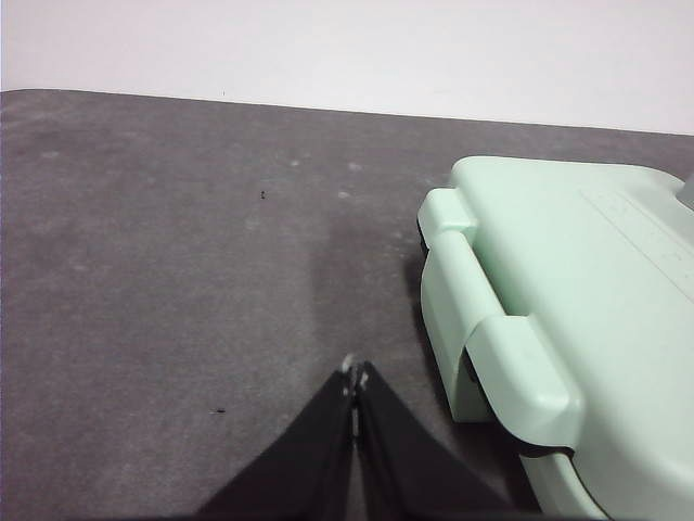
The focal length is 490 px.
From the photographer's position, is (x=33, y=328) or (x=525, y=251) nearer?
(x=525, y=251)

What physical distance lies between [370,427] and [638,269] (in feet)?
0.617

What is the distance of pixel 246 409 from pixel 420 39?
562mm

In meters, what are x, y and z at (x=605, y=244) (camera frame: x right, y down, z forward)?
(0.125, -0.008, 0.247)

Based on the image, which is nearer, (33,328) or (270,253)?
(33,328)

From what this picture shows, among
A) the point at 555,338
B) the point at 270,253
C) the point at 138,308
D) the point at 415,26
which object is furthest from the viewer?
the point at 415,26

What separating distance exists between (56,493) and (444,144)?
1.693 ft

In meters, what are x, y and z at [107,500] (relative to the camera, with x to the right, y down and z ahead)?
(-0.102, 0.099, 0.203)

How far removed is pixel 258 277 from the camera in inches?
13.39

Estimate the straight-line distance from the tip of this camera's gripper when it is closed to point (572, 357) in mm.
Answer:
99

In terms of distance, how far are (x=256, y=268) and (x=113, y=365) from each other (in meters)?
0.115

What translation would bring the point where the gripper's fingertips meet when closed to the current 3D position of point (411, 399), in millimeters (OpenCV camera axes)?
(29, 45, 140)

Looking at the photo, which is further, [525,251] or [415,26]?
[415,26]

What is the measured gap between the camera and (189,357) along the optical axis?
27.3 centimetres

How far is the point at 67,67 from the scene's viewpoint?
2.037ft

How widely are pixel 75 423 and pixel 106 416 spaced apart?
0.53 inches

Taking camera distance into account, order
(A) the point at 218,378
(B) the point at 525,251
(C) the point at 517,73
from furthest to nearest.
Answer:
(C) the point at 517,73 > (A) the point at 218,378 > (B) the point at 525,251

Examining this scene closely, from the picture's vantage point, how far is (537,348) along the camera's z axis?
0.191m

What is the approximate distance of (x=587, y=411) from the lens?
168 mm

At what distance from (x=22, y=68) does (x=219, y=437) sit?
0.612 metres

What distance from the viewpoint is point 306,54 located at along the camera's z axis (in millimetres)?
645

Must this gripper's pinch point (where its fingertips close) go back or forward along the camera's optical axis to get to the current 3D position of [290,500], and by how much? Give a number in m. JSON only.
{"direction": "back", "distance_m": 0.054}

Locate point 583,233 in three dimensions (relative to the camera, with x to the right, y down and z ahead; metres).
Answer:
(0.118, -0.014, 0.255)

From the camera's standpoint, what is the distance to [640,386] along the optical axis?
0.551 feet

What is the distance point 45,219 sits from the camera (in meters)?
0.374

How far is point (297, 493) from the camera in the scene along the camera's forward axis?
0.071 metres

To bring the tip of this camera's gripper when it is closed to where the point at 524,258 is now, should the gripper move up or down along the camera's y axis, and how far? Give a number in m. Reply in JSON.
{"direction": "up", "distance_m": 0.030}
